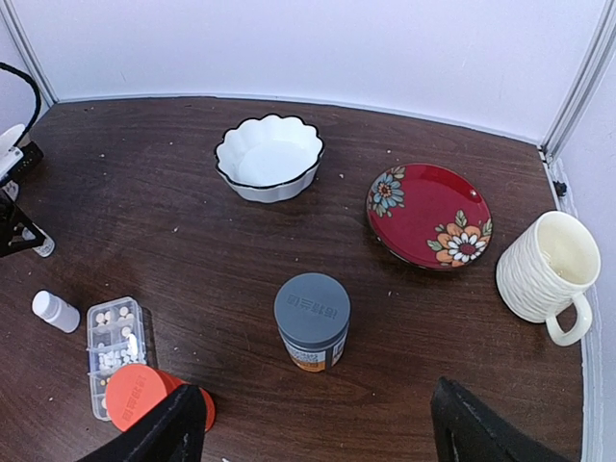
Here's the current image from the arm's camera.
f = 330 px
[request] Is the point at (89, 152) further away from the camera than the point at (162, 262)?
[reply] yes
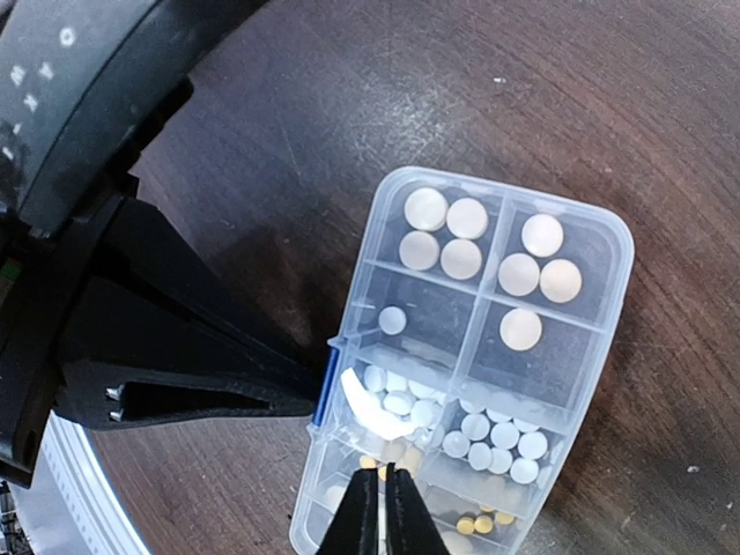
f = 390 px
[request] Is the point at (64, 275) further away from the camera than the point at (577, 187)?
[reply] no
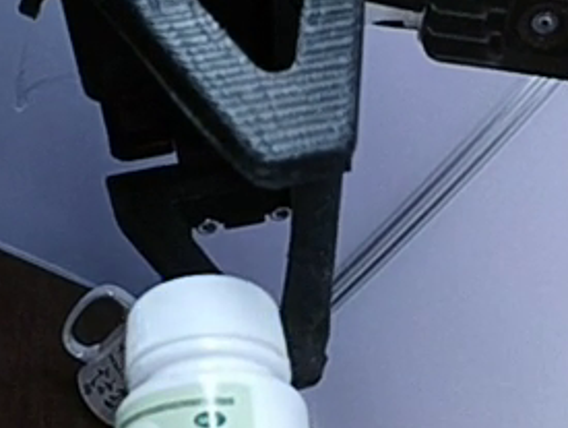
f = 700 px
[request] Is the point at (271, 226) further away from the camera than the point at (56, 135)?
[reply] yes
